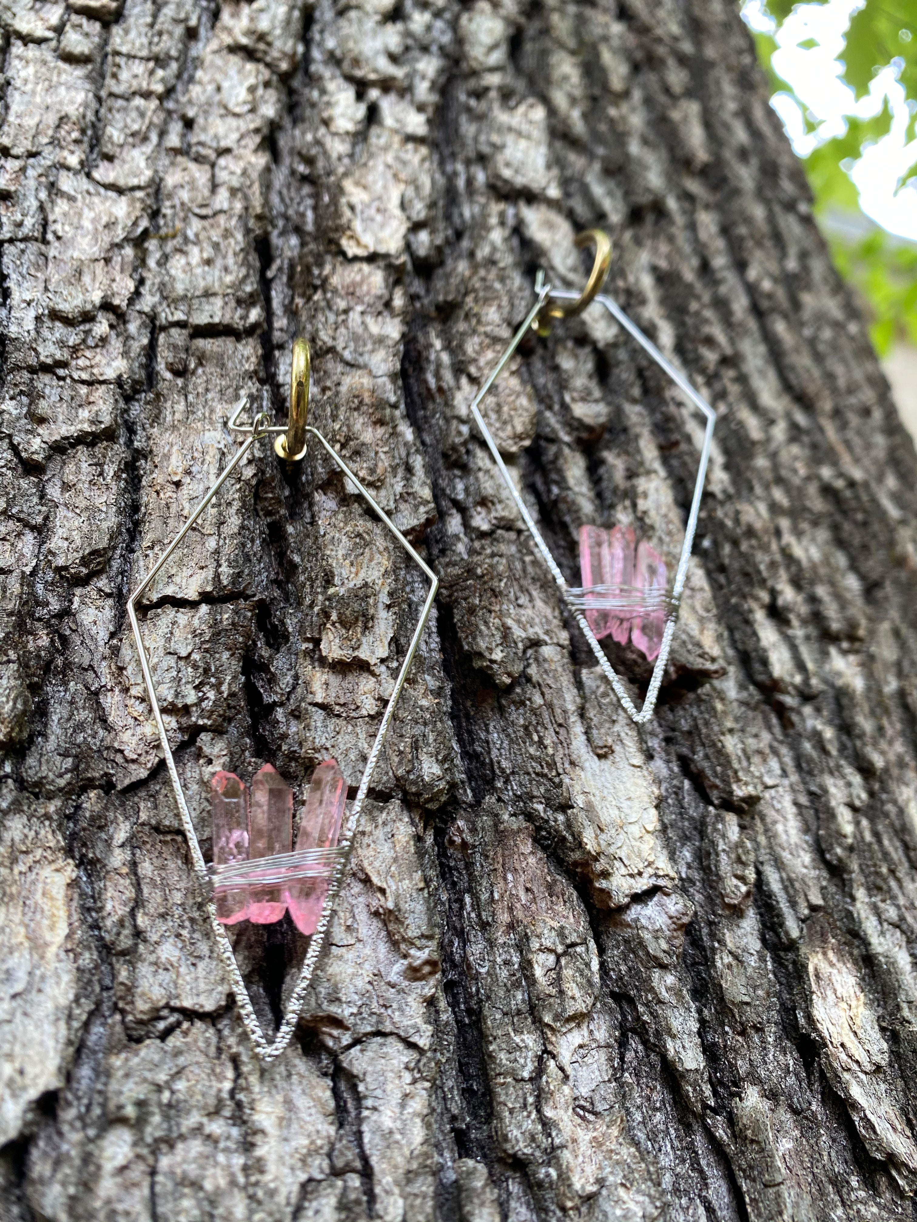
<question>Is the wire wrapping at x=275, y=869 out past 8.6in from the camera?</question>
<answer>Nope</answer>
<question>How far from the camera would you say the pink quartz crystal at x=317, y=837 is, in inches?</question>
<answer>4.9in</answer>
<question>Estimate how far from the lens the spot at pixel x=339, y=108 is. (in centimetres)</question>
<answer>16.6cm</answer>
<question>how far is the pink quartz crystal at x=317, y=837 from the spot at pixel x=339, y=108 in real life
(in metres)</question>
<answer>0.095m</answer>
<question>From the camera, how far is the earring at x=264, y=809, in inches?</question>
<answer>4.9in</answer>
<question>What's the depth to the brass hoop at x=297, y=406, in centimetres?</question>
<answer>13.6cm</answer>
